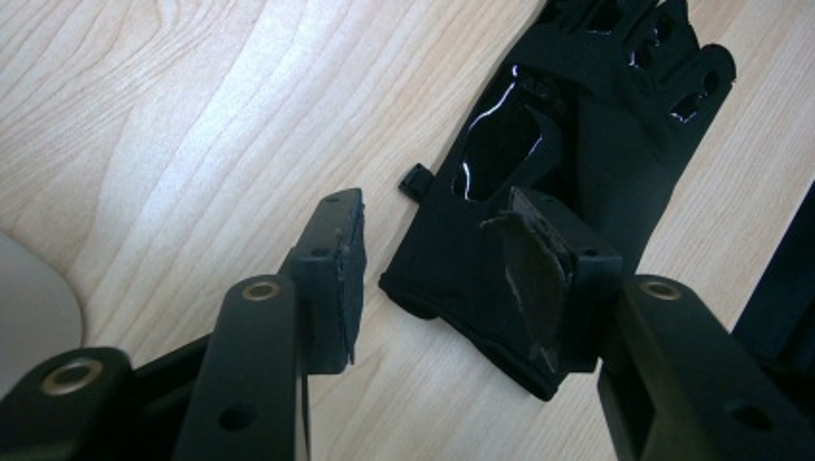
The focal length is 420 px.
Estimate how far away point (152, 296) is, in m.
0.151
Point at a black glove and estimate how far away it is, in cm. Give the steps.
Location: (587, 123)
Edge pixels: (475, 110), (652, 226)
Apparent size = √((652 − 475)² + (226 − 110)²) = 212 px
True size ≈ 8.9 cm
Distance from the camera = focal length × true size / apparent size = 420 × 8.9 / 212 = 17.6 cm
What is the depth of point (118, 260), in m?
0.151
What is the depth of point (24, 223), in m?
0.147
